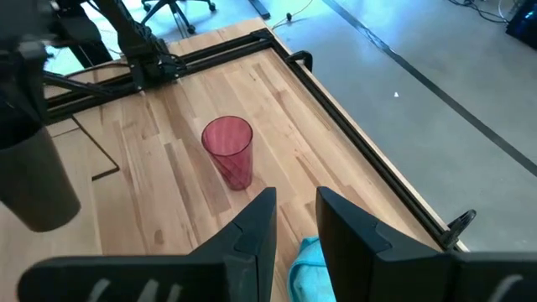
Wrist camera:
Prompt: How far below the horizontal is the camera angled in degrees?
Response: 56

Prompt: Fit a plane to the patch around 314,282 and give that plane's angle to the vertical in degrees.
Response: 84

